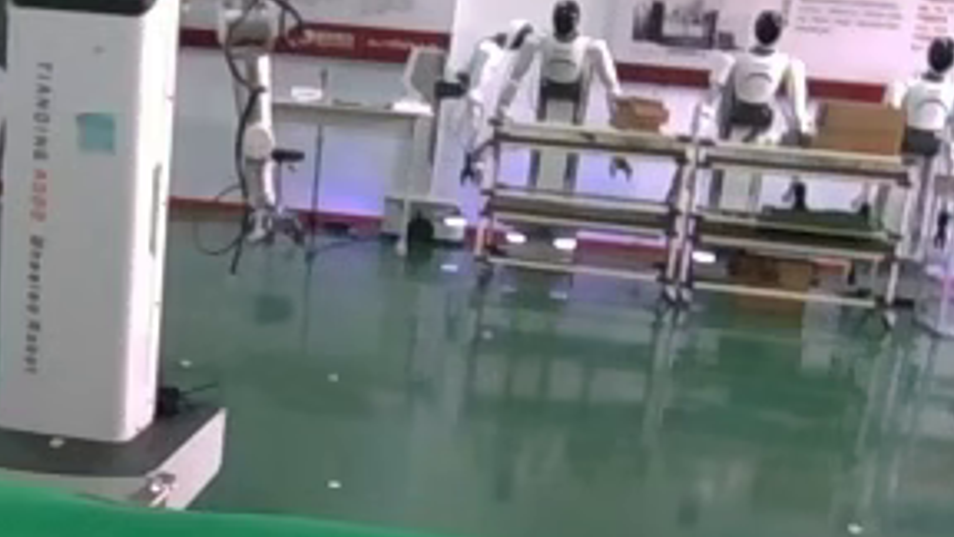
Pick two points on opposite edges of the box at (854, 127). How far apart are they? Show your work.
Physical size ≈ 36.5 cm
Edge pixels: (814, 123), (903, 132)
Size in the image = sqrt((903 - 814)^2 + (132 - 123)^2) = 89 px
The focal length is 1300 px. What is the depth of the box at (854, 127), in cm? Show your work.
Distance from the camera = focal length * physical size / size in the image = 1300 * 36.5 / 89 = 533.1 cm
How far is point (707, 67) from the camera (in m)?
6.25
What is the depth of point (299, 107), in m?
6.50
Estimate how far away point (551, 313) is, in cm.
543.2
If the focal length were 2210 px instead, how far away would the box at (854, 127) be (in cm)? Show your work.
Distance from the camera = focal length * physical size / size in the image = 2210 * 36.5 / 89 = 906.3 cm
